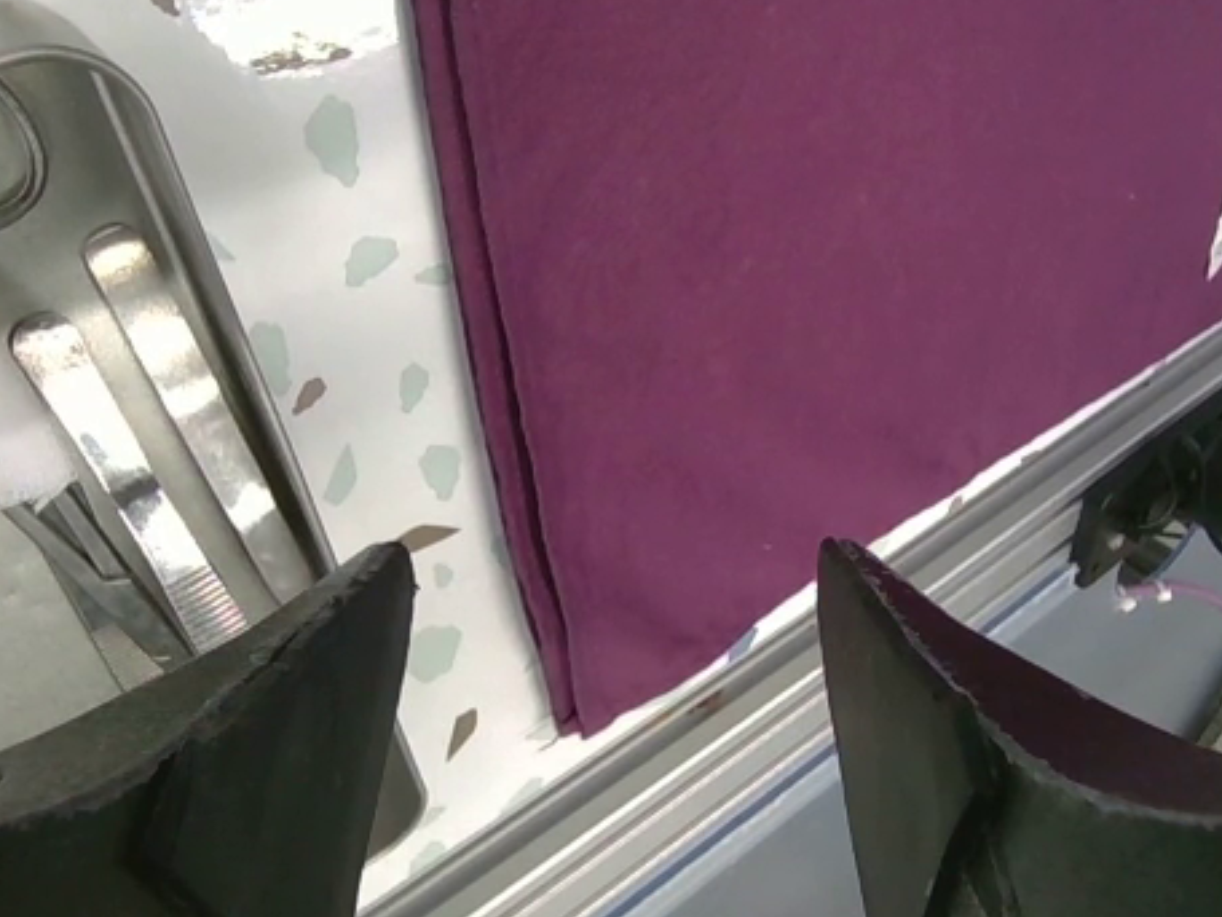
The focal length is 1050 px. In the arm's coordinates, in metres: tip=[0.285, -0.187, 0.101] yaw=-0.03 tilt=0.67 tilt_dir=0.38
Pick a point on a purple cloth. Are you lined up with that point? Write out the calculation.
Purple cloth: pixel (845, 41)
Spot straight below the gripper: (359, 293)
Error right in the image ~ 0.128 m
Error up in the image ~ 0.031 m
Image right, in the arm's axes = (cos(yaw), sin(yaw)) = (cos(-0.03), sin(-0.03)) = (1.000, -0.030)
Image up, in the arm's axes = (-sin(yaw), cos(yaw)) = (0.030, 1.000)
Move = error right * image right + error up * image up = 0.128 * (1.000, -0.030) + 0.031 * (0.030, 1.000) = (0.129, 0.027) m
New position = tip + move = (0.285, -0.187) + (0.129, 0.027) = (0.414, -0.160) m
Length of the move = sqrt(0.129**2 + 0.027**2) = 0.132 m
Lined up (within 0.02 m)? 0.132 >= 0.02, so no
